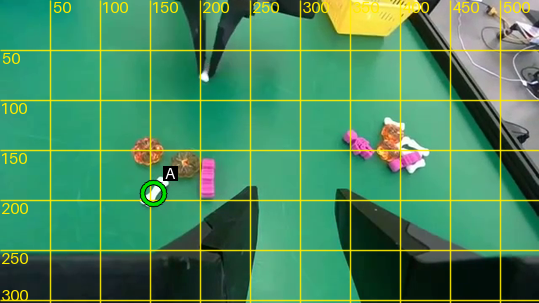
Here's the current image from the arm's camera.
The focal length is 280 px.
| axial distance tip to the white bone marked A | 0.094 m. |
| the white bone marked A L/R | Left. |
